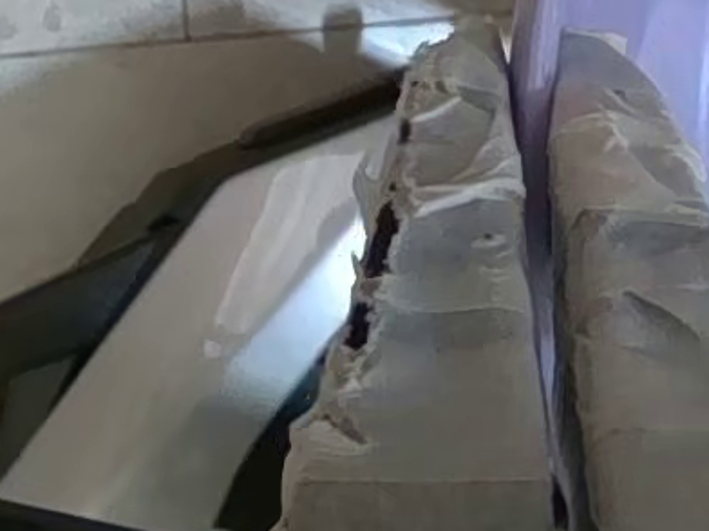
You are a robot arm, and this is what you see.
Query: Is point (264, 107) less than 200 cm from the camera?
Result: Yes
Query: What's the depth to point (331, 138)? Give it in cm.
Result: 54.2
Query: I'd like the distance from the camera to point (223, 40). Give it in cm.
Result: 75.1
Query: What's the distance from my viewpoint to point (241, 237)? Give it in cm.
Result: 54.8
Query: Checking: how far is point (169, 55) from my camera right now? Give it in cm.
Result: 74.5
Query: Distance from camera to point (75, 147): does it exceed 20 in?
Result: Yes
